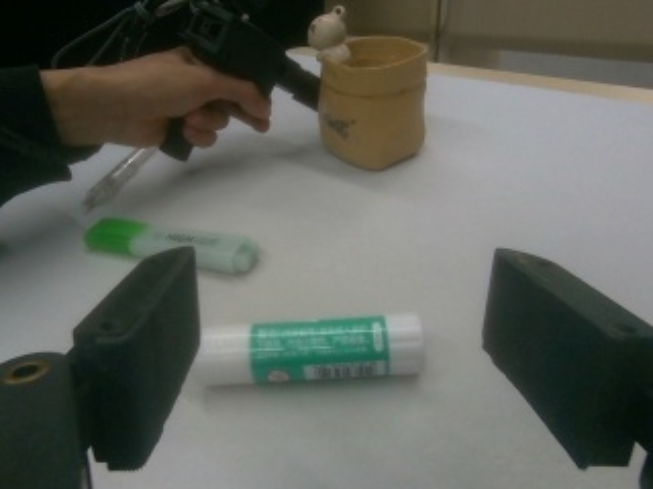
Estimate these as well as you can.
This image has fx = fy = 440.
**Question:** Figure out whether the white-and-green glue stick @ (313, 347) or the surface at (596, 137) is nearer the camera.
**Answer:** The white-and-green glue stick @ (313, 347) is in front.

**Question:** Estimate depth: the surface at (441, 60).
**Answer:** Looks like 166.9 centimeters.

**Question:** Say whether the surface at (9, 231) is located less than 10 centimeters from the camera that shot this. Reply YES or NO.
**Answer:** NO

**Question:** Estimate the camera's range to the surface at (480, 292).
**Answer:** Depth: 23.3 centimeters.

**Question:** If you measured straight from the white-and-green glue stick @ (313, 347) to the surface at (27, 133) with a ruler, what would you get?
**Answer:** That's roughly 22.4 centimeters.

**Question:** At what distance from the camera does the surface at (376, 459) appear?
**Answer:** Roughly 16.9 centimeters from the viewpoint.

